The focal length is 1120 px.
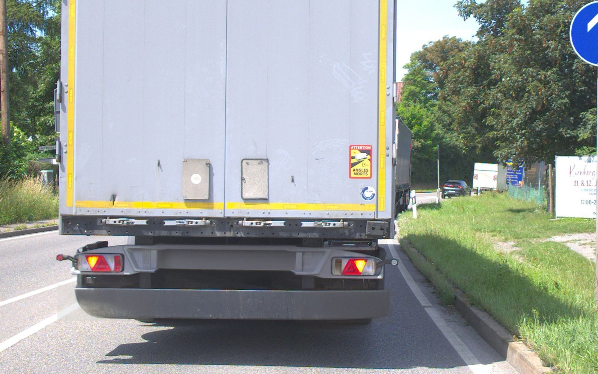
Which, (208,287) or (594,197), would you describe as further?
(594,197)

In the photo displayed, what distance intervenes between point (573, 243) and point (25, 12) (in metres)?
22.4

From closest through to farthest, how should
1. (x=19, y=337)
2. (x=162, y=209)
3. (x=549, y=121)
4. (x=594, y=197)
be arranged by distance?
(x=162, y=209) → (x=19, y=337) → (x=594, y=197) → (x=549, y=121)

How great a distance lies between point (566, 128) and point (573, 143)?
2.91 feet

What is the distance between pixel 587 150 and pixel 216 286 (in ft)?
93.0

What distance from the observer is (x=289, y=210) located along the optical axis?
833cm

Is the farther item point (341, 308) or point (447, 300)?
point (447, 300)

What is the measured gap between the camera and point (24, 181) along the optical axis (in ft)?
109

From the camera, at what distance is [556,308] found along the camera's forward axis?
10279mm

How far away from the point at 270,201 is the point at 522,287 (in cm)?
477

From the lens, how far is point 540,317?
10.1 meters

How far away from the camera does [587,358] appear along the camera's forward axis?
7.94 metres

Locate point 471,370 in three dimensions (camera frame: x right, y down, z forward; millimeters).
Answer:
(1355, 1428, 8781)

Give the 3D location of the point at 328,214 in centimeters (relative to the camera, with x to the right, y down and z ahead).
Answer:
(22, 21, 831)

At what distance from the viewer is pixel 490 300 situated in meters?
11.4

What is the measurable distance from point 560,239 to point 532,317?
15053mm

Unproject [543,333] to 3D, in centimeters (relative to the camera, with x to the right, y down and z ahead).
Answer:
(191, 114, 877)

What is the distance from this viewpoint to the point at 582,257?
21.4 meters

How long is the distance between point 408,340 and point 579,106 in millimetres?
26764

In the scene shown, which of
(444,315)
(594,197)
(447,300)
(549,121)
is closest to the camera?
(444,315)

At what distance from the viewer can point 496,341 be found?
32.7 ft

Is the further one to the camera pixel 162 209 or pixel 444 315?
pixel 444 315

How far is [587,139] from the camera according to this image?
35.6m
